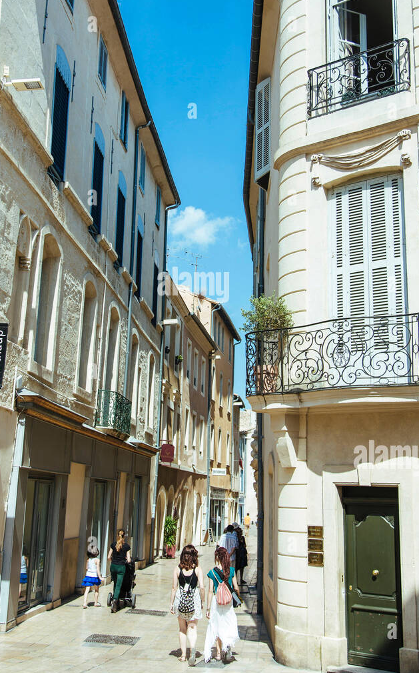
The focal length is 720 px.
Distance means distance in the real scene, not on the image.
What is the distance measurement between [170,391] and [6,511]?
1827 centimetres

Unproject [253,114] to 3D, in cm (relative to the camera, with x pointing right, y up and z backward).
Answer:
(110, 554, -1796)

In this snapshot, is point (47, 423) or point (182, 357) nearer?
point (47, 423)

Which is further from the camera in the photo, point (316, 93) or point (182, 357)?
point (182, 357)

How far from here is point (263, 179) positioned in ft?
50.4

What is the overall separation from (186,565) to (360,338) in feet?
13.4

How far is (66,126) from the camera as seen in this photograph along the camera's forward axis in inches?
603

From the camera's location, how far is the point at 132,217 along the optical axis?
22.8 m

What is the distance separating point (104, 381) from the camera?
19342mm

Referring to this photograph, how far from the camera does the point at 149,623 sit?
13524 mm

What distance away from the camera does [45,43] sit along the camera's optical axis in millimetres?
13793

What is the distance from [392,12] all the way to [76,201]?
25.5 ft

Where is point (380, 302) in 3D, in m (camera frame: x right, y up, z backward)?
(2.38, 0.48, -10.13)

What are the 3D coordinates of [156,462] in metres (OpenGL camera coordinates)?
(-1.90, -4.52, -26.10)

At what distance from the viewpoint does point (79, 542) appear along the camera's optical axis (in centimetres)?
1609

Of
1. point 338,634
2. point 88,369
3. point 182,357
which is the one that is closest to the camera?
point 338,634

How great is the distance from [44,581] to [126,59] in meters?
14.5

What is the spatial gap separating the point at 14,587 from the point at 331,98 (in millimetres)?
9241

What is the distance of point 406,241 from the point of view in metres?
9.96

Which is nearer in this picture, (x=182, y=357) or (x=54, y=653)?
(x=54, y=653)

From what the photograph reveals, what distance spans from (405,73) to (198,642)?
30.7 feet

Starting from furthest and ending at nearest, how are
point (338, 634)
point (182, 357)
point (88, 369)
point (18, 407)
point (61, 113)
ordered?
point (182, 357), point (88, 369), point (61, 113), point (18, 407), point (338, 634)

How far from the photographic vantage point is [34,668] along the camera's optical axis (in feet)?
30.7
